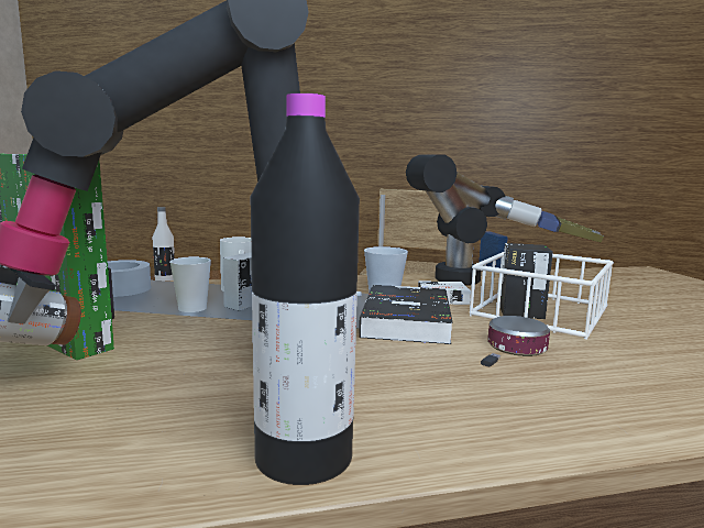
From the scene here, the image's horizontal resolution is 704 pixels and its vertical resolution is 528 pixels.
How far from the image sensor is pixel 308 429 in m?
0.40

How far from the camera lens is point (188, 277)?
2.715ft

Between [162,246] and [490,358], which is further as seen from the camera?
[162,246]

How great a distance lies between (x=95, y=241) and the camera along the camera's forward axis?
0.64 meters

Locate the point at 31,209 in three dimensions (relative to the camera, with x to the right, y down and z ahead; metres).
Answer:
(-0.324, -0.055, 0.498)

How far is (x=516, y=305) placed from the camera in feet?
2.84

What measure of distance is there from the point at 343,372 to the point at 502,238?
249.4 centimetres

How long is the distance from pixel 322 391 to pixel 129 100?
35.4 centimetres

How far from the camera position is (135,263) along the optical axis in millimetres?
1005

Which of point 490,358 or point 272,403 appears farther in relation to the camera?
point 490,358

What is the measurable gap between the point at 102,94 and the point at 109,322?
1.045 ft

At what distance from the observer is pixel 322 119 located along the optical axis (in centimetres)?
38.2

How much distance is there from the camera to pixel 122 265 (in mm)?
1010

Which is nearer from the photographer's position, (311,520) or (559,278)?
(311,520)

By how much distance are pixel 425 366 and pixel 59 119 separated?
49.9 cm

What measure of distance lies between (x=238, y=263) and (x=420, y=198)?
6.297 feet

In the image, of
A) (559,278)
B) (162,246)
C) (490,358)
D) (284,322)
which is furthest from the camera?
(162,246)

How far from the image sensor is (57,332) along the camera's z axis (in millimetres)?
532

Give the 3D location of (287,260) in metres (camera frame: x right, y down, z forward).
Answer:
(-0.048, -0.003, 0.367)

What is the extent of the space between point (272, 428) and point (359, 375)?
0.23 metres

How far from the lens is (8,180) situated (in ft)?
2.22

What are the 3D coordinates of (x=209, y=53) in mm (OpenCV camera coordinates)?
(-147, -217, 508)

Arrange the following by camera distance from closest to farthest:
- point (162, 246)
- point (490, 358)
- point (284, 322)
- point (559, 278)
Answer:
1. point (284, 322)
2. point (490, 358)
3. point (559, 278)
4. point (162, 246)
